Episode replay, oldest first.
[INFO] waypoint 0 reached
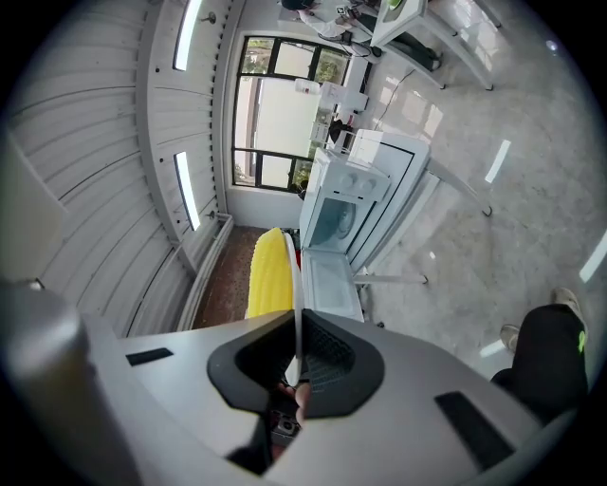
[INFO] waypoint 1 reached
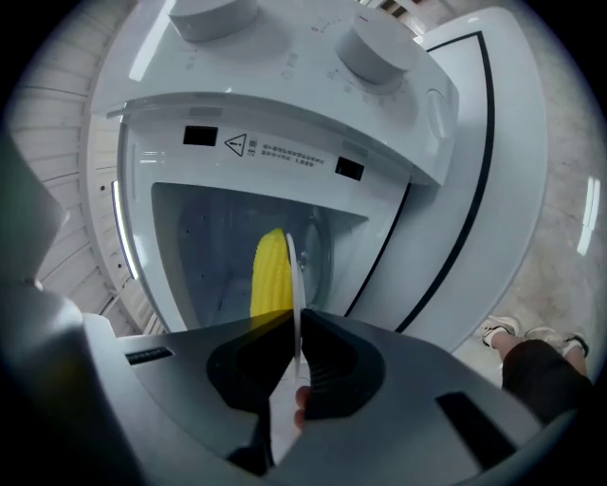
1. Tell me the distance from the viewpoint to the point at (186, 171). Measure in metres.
0.08 m
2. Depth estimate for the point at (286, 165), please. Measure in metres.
0.10 m
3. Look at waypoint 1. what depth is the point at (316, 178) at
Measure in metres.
0.10 m
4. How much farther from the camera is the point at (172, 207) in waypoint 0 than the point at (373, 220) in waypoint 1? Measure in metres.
1.60 m
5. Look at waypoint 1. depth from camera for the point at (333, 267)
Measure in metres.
0.19 m
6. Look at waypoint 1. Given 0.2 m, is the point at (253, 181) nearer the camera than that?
yes
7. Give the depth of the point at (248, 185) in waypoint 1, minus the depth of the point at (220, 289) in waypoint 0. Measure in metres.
-2.48 m
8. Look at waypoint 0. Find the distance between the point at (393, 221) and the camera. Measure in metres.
0.49 m
